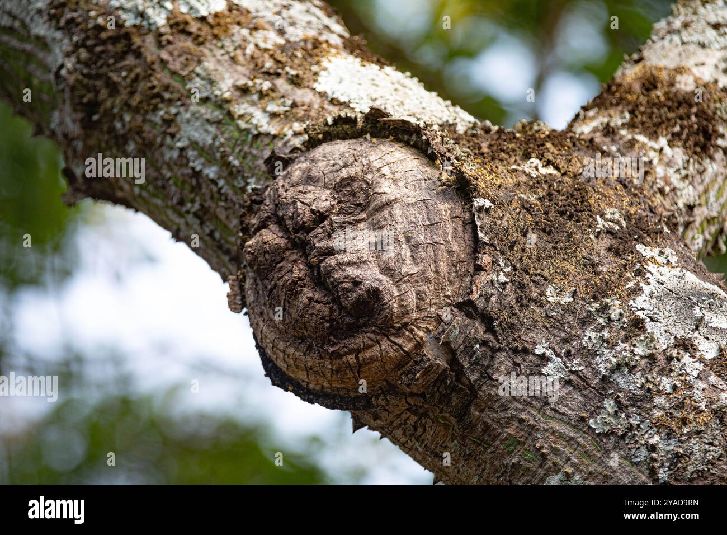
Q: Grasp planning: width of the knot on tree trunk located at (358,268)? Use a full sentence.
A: To fit around the knot on tree trunk located at (358,268), the fingers should spread 11.7 cm.
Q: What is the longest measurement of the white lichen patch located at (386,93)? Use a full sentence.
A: The overall length of the white lichen patch located at (386,93) works out to 9.1 cm.
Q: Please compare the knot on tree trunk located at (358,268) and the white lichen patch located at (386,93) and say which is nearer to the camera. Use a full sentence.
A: Of the knot on tree trunk located at (358,268) and the white lichen patch located at (386,93), the one in front from the camera's view is the knot on tree trunk.
